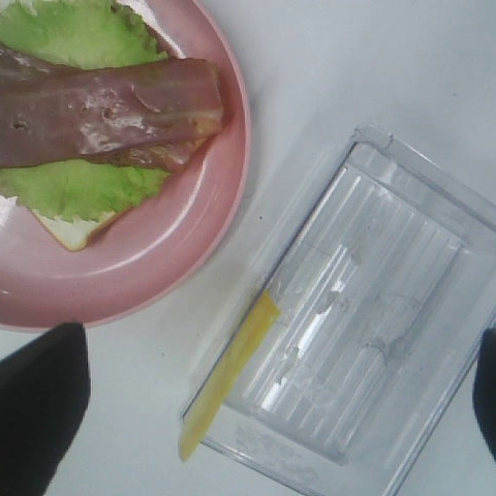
Q1. In the photo, do the fingertips sit to the right or to the left of the lettuce at (x=84, y=33)?
A1. right

Q2. Direction in the image for moving the pink plate at (x=20, y=281) to the lettuce at (x=84, y=33)? Answer up or down.
A2. up

Q3. In the photo, do the fingertips sit to the right or to the left of the pink plate at (x=20, y=281)?
A3. right

